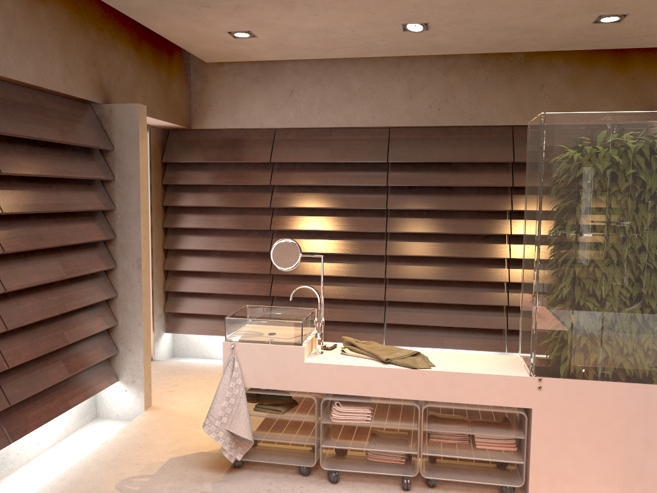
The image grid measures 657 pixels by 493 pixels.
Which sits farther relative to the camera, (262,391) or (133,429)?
(133,429)

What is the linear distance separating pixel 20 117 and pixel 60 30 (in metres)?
0.65

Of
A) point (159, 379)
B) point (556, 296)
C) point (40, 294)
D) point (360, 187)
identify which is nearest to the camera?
point (556, 296)

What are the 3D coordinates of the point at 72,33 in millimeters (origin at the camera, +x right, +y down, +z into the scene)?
(-1492, -1238, 3312)

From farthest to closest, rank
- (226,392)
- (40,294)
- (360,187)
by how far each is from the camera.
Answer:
(360,187) > (40,294) > (226,392)

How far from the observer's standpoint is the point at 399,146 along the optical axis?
183 inches

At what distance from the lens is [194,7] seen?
3.26m

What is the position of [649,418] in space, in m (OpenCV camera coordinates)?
(1.44, 0.77, 2.55)

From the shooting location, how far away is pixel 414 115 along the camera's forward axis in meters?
4.61

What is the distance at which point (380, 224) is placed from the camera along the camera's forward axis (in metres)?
4.68

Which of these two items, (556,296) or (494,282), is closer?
(556,296)

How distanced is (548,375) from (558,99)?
2.60 metres

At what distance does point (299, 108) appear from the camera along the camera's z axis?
477cm

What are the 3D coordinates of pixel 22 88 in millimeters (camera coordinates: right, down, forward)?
(-1629, -838, 3026)

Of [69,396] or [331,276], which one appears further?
[331,276]

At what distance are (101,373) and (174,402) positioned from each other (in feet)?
1.80

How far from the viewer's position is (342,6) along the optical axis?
3.21 m

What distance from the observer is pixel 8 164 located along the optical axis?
2.76 meters

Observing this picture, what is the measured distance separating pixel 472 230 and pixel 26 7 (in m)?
3.33

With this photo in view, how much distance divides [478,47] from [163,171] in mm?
2803

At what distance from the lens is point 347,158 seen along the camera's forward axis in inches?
184

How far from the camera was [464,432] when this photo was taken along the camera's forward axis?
2.71 metres

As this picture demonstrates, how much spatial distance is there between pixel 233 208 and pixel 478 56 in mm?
2373
